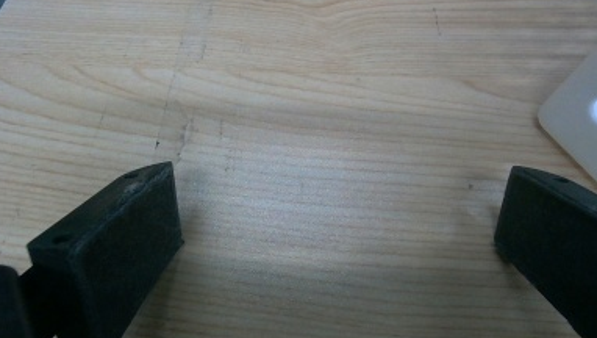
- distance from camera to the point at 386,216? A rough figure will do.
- 10 cm.
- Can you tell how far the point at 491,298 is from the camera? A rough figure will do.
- 9 cm.
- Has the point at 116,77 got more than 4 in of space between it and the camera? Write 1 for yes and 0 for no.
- 1
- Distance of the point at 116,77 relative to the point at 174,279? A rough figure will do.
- 8 cm.
